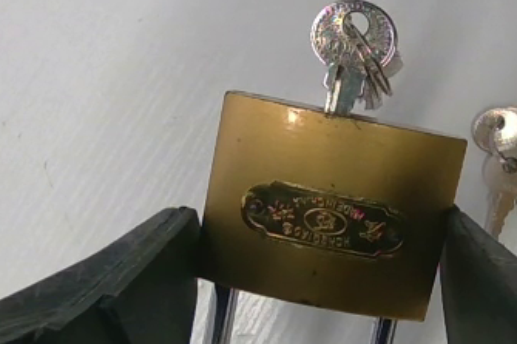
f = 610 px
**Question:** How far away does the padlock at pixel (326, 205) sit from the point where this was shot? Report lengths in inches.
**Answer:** roughly 5.3 inches

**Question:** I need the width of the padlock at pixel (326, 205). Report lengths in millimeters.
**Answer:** roughly 54 millimeters

